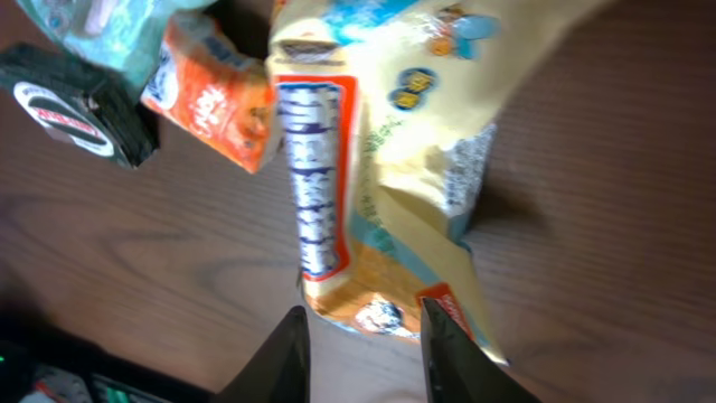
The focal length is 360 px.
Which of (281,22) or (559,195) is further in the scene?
(559,195)

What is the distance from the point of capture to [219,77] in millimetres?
167

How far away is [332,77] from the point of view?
121 millimetres

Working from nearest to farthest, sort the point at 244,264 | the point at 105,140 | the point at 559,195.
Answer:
the point at 559,195
the point at 105,140
the point at 244,264

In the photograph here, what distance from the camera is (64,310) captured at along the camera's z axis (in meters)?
0.379

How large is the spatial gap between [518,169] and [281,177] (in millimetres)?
136

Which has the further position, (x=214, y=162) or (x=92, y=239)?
(x=92, y=239)

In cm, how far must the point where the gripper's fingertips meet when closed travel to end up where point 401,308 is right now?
6.2

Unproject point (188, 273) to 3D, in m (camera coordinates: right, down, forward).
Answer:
(-0.135, 0.060, 0.294)

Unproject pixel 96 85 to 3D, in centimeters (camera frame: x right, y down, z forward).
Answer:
(-13.2, -5.9, 18.5)

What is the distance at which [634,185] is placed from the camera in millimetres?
172

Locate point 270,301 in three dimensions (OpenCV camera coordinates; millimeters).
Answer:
(-65, 79, 281)

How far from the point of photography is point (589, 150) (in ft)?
0.562

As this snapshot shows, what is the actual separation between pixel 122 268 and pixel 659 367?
15.70 inches

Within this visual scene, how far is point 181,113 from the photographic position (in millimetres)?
179

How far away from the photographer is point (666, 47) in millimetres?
147

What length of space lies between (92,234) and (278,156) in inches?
8.06

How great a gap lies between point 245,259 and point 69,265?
202 millimetres

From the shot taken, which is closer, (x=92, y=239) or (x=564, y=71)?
(x=564, y=71)

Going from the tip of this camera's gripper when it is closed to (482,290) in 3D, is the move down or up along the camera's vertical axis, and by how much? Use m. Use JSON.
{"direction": "down", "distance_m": 0.021}

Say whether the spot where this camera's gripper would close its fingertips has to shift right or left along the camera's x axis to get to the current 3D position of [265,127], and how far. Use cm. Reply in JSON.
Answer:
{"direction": "left", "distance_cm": 4.5}

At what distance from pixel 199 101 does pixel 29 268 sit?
0.336 m

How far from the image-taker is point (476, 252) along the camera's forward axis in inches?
8.35

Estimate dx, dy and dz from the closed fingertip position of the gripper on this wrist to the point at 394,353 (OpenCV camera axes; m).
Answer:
(0.030, 0.078, 0.173)

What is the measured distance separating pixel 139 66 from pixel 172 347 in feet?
0.892

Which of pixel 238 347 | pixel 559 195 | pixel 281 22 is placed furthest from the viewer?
pixel 238 347

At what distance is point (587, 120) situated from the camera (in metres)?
0.166
